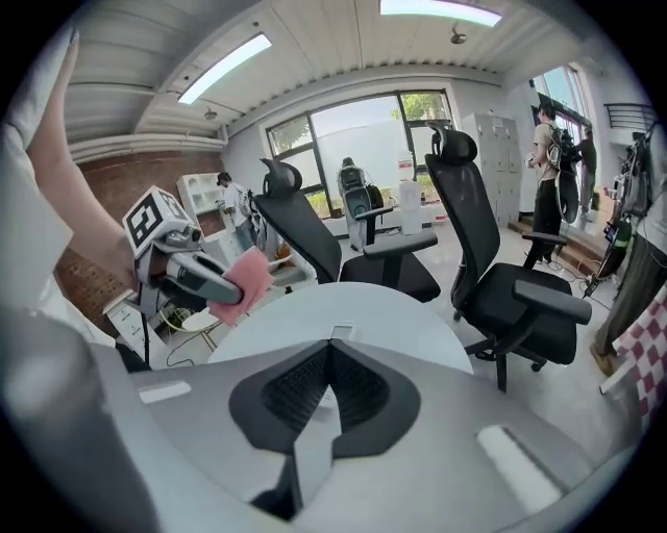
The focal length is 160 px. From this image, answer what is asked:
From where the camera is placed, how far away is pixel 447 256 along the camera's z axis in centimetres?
166.9

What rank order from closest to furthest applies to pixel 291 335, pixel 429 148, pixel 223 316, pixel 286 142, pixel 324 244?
pixel 223 316, pixel 291 335, pixel 324 244, pixel 429 148, pixel 286 142

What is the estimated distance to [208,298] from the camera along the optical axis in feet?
0.540

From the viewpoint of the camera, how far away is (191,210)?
2200 millimetres

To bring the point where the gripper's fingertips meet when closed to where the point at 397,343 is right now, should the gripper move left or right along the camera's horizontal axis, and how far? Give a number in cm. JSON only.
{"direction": "right", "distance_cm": 12.3}

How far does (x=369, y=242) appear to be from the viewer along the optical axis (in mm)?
1073

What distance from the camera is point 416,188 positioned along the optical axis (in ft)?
6.918

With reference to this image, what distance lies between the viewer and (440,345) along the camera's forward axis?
21.2 cm

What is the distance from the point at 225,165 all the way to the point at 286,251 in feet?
11.382

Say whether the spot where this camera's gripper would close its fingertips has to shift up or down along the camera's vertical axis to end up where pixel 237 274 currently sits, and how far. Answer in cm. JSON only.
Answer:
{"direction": "up", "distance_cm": 3.8}

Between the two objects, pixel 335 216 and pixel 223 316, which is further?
pixel 335 216

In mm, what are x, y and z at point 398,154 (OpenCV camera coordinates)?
(1059, -1702, 2062)

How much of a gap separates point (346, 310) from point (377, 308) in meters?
0.071

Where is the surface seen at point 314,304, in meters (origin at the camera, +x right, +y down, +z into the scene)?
(-0.043, 0.107, 0.394)

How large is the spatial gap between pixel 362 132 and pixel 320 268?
10.310ft

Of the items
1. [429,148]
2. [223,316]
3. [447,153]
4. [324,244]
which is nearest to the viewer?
[223,316]

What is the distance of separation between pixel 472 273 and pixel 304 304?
1.898 ft

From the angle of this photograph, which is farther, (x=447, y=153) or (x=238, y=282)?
(x=447, y=153)

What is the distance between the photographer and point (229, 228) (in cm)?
297.1

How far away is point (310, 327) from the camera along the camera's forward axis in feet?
1.075

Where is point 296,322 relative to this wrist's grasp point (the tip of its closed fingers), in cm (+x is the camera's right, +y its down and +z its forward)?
(-7.3, 8.5, 24.3)

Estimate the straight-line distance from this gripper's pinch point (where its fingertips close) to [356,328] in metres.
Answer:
0.214

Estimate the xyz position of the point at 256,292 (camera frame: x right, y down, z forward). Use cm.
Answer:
(-9.6, 3.8, 19.2)

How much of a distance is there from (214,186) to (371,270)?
3.451m

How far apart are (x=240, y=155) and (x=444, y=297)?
426.9 cm

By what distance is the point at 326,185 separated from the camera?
9.996ft

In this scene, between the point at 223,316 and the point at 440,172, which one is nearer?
the point at 223,316
